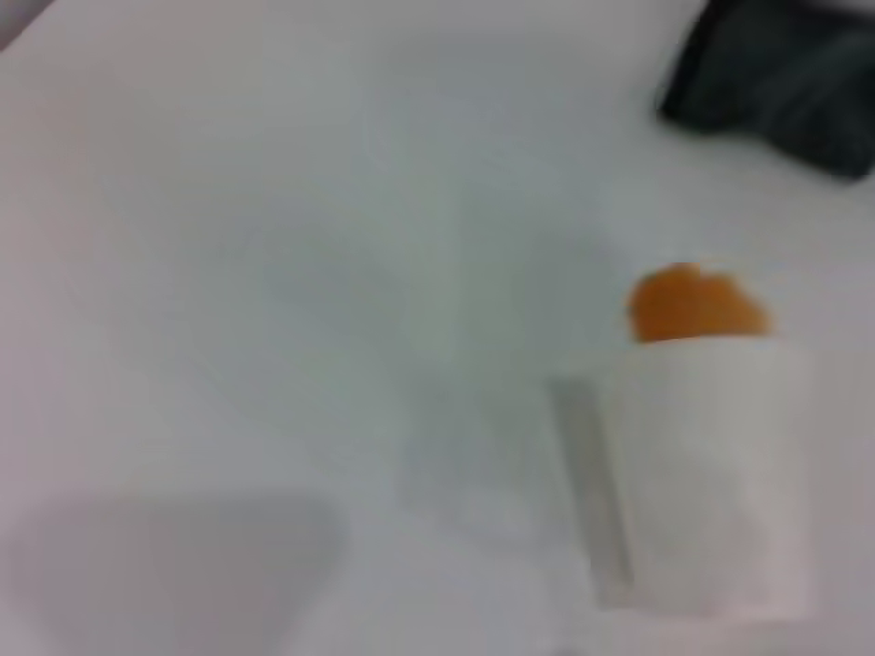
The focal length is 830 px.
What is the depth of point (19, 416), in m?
0.304
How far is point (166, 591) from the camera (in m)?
0.285
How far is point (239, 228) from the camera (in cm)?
33.9
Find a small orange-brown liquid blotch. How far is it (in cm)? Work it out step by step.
Pixel: (681, 301)
Endpoints: (629, 305), (751, 297)
Span in pixels = √((751 - 629)² + (305 - 297)²) = 122 px
Real span ≈ 5.1 cm
Depth = focal length × real span / span in pixels = 830 × 5.1 / 122 = 34.7 cm
